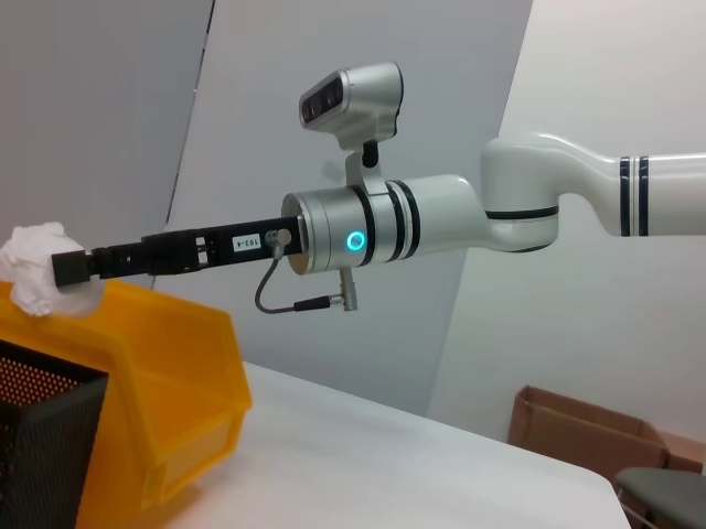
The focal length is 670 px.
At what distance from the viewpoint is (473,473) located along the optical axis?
2.116 ft

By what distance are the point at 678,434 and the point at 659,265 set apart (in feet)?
2.190

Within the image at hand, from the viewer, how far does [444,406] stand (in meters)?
2.688

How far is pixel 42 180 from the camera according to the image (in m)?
0.641

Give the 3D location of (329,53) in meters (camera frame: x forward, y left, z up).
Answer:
(0.876, 0.021, 0.280)

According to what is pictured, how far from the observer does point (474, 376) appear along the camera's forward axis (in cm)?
267.2

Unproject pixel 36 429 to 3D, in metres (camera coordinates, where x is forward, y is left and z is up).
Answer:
(0.288, 0.131, -0.069)

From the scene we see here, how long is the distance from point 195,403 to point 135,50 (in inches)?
17.06

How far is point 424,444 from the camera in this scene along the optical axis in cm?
69.1

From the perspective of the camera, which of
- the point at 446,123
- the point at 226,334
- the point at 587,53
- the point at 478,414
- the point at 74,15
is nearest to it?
the point at 226,334

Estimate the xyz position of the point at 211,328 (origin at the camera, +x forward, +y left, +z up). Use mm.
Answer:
(498, 100, -45)

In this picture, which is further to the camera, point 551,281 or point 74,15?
point 551,281

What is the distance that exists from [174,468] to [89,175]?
41.4 cm

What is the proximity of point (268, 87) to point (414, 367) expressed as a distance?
41.8 cm

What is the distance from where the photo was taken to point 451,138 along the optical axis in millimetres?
882

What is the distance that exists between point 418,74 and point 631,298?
204.1 cm

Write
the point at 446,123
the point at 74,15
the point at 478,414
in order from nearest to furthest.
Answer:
the point at 74,15, the point at 446,123, the point at 478,414

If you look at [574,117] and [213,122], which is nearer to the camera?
[213,122]

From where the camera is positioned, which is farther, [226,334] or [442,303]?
[442,303]

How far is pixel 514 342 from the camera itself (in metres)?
2.654

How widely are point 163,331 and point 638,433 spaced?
2.533 meters

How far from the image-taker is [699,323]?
260.1 centimetres

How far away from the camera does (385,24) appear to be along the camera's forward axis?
2.856 ft
